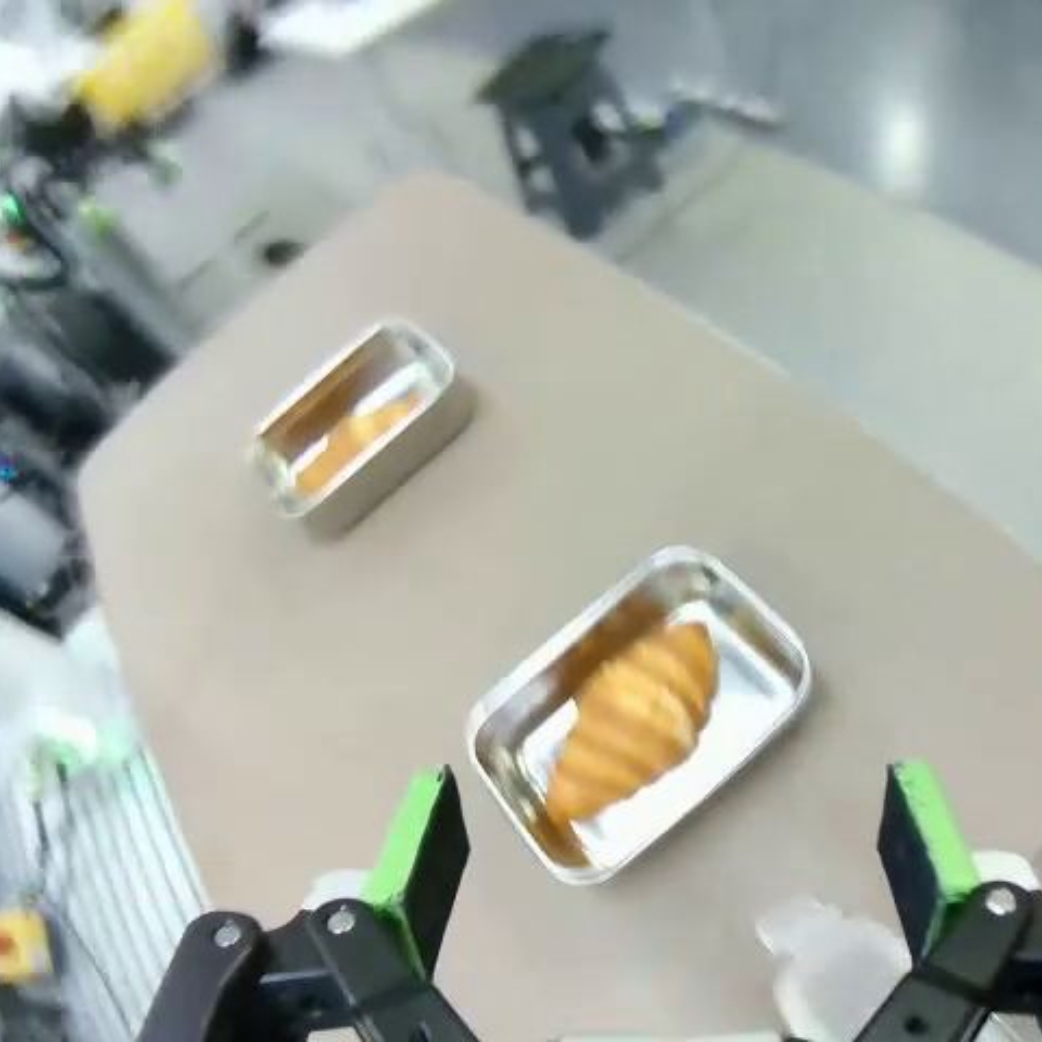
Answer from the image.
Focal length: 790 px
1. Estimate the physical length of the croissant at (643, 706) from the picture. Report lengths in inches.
4.6
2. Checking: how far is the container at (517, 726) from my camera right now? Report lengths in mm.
491
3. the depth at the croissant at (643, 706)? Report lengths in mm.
433
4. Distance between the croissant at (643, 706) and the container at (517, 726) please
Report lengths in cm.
9.9
